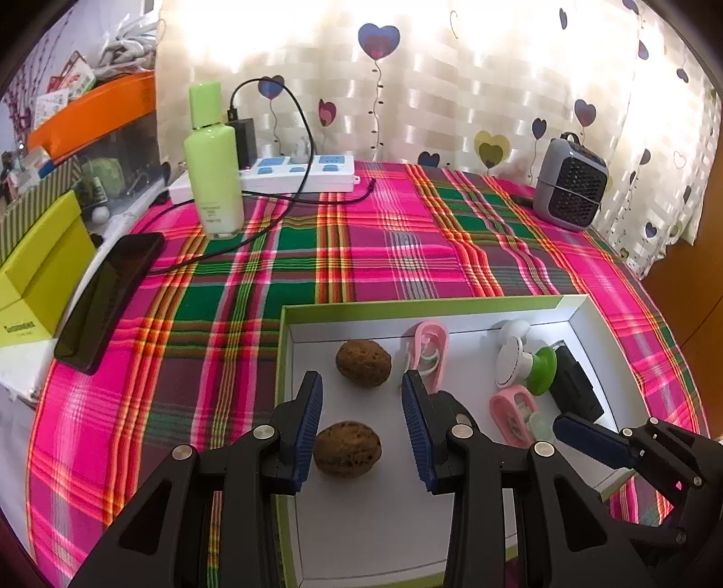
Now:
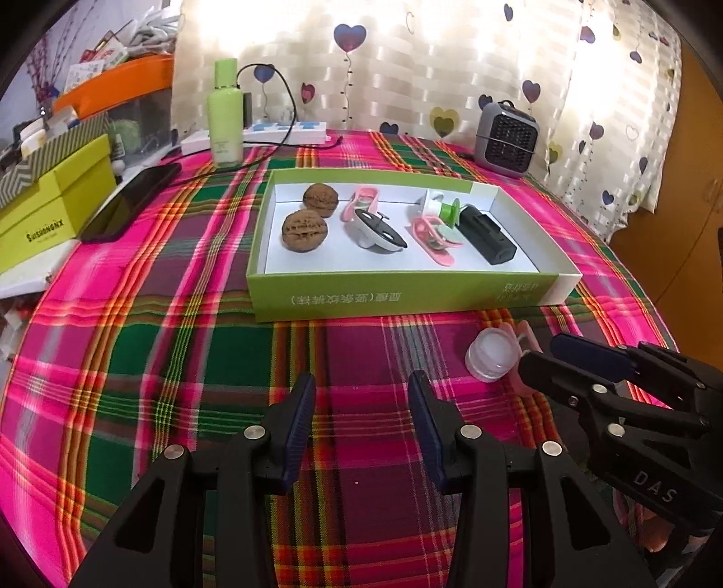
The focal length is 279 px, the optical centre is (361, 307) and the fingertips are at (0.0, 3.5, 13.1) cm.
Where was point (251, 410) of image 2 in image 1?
out of view
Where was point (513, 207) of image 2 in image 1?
[596, 321]
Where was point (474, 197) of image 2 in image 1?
[559, 311]
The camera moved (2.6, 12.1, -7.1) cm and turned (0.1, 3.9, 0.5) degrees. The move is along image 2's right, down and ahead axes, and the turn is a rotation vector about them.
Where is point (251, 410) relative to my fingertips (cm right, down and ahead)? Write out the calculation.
Same point in image 1: out of view, so can't triangulate
Depth by eye ≈ 12.0 cm
Right of the camera ≈ -5.2 cm
Down from the camera ≈ 4.9 cm
From the fingertips = (right, down, depth) - fingertips = (-5.2, 4.9, 12.0) - (0.0, 3.5, 13.1) = (-5.2, 1.4, -1.1) cm
Would closing now pinch that exact spot? no
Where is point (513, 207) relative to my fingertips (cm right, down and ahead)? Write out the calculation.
Same point in image 1: (596, 321)
Lens distortion: too large to triangulate
Depth by eye ≈ 24.5 cm
Right of the camera ≈ 15.8 cm
Down from the camera ≈ -10.3 cm
From the fingertips = (right, down, depth) - fingertips = (15.8, -10.3, 24.5) - (0.0, 3.5, 13.1) = (15.8, -13.8, 11.4) cm
Would closing now pinch that exact spot? no
